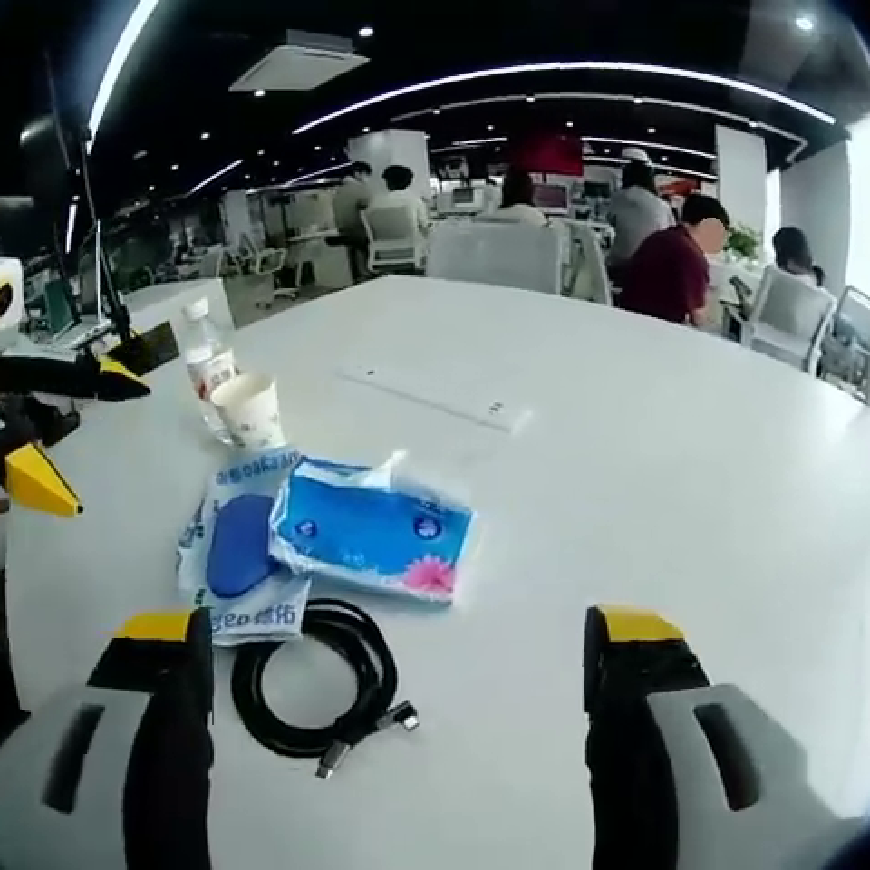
If the blue tissue pack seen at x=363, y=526 gets picked up only if it is not farther from the camera than the paper cup, does the blue tissue pack get picked up?
yes
From which side should air be blown at the paper cup to move it toward the photo's middle, left or right?
left
